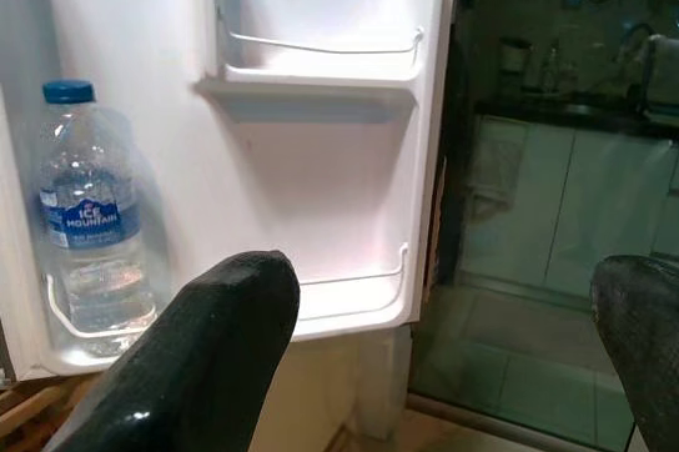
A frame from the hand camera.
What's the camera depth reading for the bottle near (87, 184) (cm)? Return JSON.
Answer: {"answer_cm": 34.5}
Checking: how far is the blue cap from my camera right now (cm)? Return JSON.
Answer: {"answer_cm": 32.3}
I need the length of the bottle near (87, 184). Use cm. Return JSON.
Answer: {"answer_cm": 17.9}
